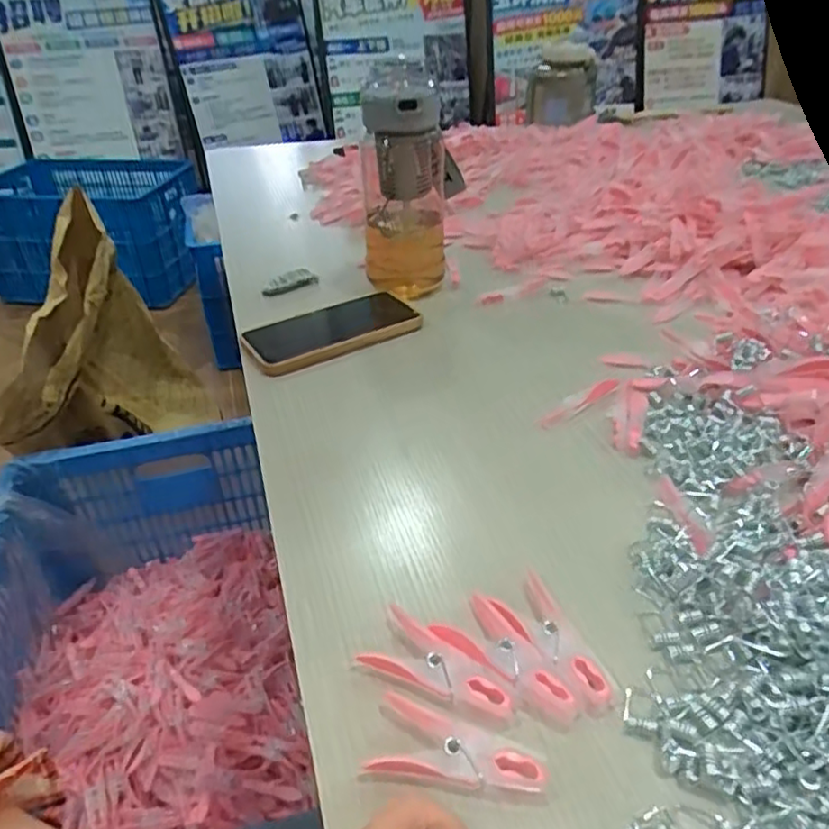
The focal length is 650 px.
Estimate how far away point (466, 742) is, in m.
0.279
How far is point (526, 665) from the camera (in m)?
0.315
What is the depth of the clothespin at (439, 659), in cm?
31.5
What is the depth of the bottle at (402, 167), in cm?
62.4
